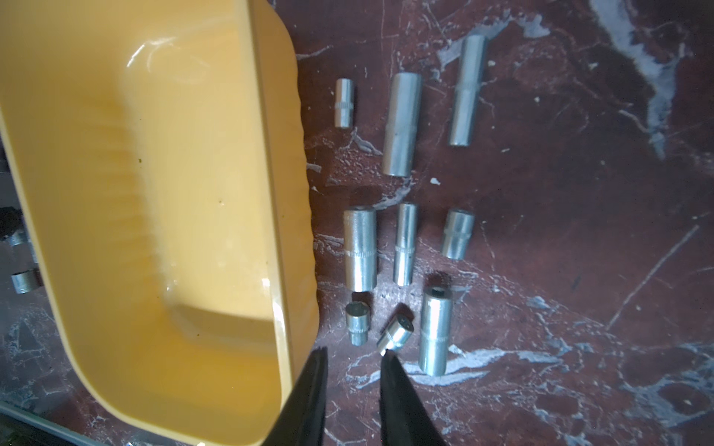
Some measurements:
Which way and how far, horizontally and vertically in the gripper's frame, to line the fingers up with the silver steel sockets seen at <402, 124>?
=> Right: 2.5 cm, up: 7.1 cm.
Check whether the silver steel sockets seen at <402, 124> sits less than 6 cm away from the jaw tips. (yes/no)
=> No.
